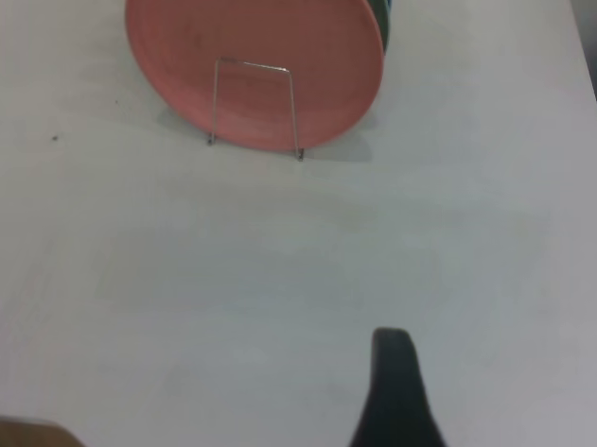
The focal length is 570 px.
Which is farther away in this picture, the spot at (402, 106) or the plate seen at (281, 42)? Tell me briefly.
The spot at (402, 106) is further away.

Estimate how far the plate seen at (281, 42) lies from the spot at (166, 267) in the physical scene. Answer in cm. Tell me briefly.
Estimated: 20.9 centimeters.

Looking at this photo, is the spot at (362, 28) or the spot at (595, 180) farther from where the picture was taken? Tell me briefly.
The spot at (595, 180) is deeper.

